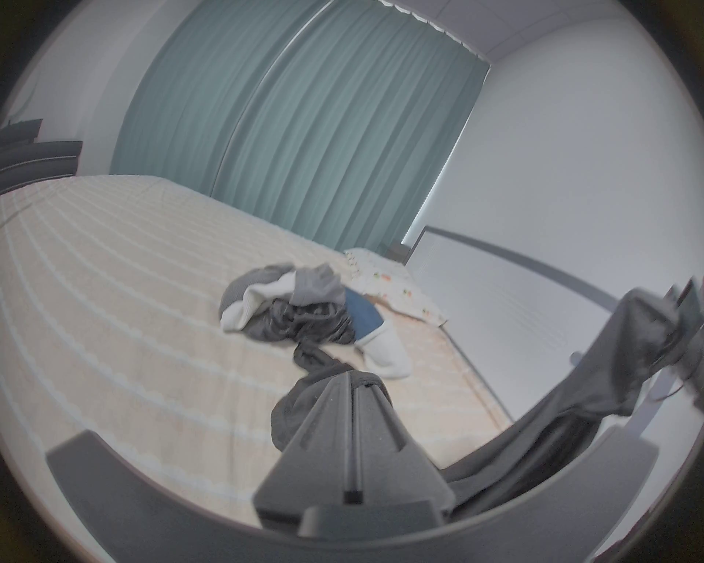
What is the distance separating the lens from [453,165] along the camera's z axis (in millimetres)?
1276

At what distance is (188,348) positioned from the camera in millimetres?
228

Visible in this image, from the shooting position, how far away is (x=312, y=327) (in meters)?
0.370

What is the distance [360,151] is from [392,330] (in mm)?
1474

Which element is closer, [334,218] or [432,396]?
[432,396]

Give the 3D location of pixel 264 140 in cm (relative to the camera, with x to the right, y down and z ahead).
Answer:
(-69.4, -112.5, 121.9)

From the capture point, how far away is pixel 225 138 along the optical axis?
3.774 ft

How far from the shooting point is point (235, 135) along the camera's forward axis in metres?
1.163

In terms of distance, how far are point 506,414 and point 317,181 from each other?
67.89 inches

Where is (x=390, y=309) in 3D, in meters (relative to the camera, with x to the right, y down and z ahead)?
(0.160, 0.114, 0.767)

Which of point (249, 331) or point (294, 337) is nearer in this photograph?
point (249, 331)

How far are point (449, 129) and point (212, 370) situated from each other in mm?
2112

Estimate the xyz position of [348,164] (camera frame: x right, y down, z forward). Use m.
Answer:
(-0.019, -0.931, 1.376)

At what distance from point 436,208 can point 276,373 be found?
4.796 feet

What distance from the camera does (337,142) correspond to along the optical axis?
1.291 metres

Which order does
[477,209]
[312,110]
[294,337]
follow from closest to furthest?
[294,337] → [477,209] → [312,110]

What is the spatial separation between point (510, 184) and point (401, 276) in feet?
2.444

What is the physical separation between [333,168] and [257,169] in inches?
24.38

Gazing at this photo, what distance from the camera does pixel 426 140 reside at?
52.59 inches

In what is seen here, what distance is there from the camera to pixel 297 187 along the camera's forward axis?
1.406 m

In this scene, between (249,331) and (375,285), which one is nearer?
(249,331)

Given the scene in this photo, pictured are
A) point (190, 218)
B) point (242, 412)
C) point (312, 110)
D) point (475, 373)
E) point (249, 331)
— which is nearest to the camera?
point (242, 412)

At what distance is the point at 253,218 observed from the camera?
1075 mm
